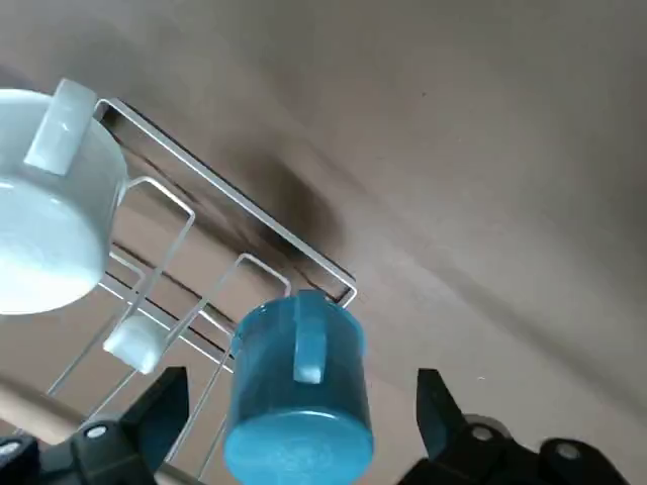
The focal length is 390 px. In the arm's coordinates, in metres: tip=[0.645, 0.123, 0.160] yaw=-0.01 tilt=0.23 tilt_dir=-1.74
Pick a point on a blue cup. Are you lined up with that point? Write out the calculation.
Blue cup: pixel (299, 394)
Spot straight below the gripper: (306, 363)
Offset right in the picture: about -0.003 m
Offset up in the picture: about -0.009 m
Picture right, in the arm's axes = (cos(yaw), sin(yaw)) = (cos(-0.01), sin(-0.01)) = (1.000, -0.010)
Picture up, in the arm's axes = (-sin(yaw), cos(yaw)) = (0.010, 1.000)
Move = offset right * picture right + offset up * picture up = -0.003 * (1.000, -0.010) + (-0.009) * (0.010, 1.000) = (-0.003, -0.009) m
Goal = tip + move = (0.645, 0.123) + (-0.003, -0.009) = (0.642, 0.114) m
Distance to move = sqrt((-0.003)^2 + (-0.009)^2) = 0.009 m
Lined up (within 0.02 m)? 0.009 < 0.02, so yes
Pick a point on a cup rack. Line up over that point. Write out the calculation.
Cup rack: pixel (235, 195)
Spot straight below the gripper: (306, 363)
Offset right in the picture: about -0.069 m
Offset up in the picture: about 0.036 m
Picture right, in the arm's axes = (cos(yaw), sin(yaw)) = (cos(-0.01), sin(-0.01)) = (1.000, -0.010)
Picture up, in the arm's axes = (-sin(yaw), cos(yaw)) = (0.010, 1.000)
Move = offset right * picture right + offset up * picture up = -0.069 * (1.000, -0.010) + 0.036 * (0.010, 1.000) = (-0.069, 0.037) m
Goal = tip + move = (0.645, 0.123) + (-0.069, 0.037) = (0.576, 0.160) m
Distance to move = sqrt((-0.069)^2 + 0.037^2) = 0.078 m
Lined up before moving (within 0.02 m)? 0.078 >= 0.02, so no
